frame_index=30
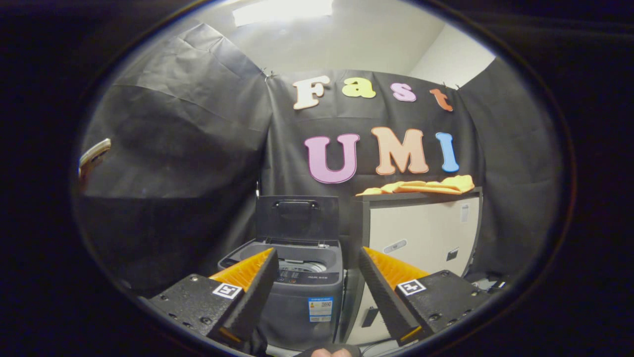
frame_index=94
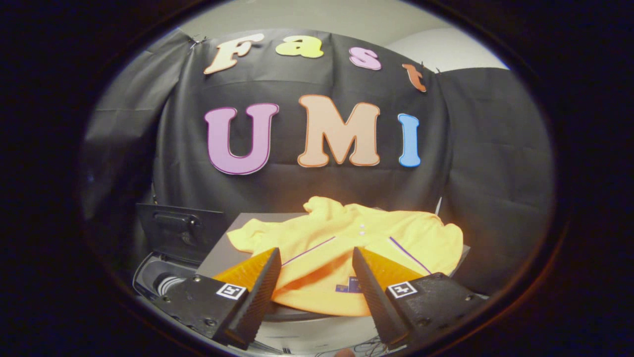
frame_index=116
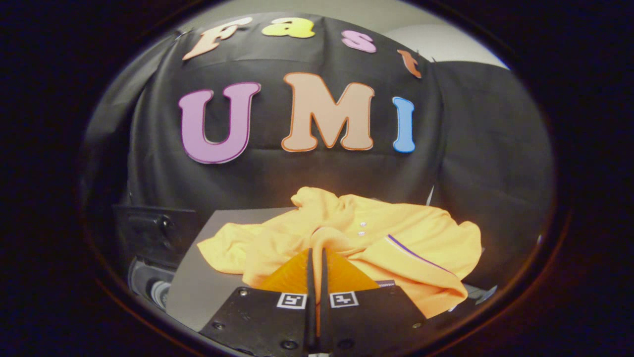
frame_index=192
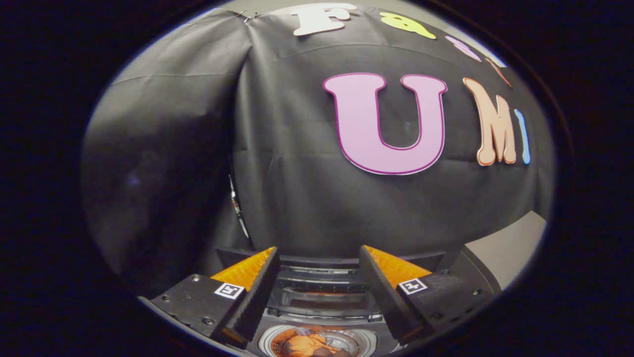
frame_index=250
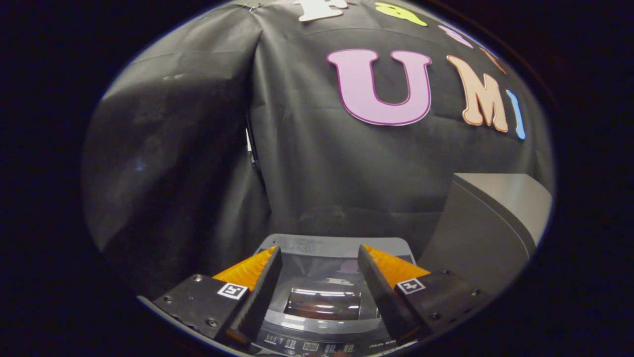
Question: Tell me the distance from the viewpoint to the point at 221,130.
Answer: About 31.4 centimetres from the camera.

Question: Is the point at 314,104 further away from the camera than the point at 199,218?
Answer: Yes.

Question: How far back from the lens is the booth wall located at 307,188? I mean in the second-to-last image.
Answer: Depth: 41.4 centimetres.

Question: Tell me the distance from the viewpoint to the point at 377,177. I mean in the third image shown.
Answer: I'd estimate 62.5 centimetres.

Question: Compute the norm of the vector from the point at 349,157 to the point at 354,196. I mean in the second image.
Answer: Roughly 17.6 centimetres in a straight line.

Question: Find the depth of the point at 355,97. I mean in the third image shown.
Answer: Looks like 49.5 centimetres.

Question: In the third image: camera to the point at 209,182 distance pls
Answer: Roughly 45.9 centimetres from the viewpoint.

